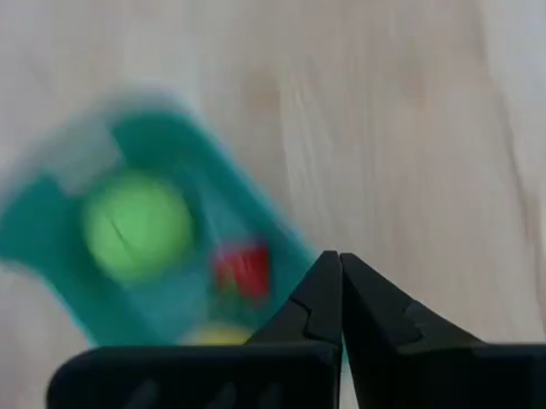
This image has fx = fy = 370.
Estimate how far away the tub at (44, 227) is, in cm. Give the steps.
Actual size ≈ 12.1 cm
Opposite edges: (76, 322), (224, 154)
Apparent size = sqrt((224 - 76)^2 + (322 - 154)^2) = 224 px
Distance from the camera = focal length * actual size / apparent size = 370 * 12.1 / 224 = 20.0 cm
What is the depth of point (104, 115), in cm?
21.2
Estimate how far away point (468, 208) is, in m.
0.22
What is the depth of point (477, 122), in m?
0.23
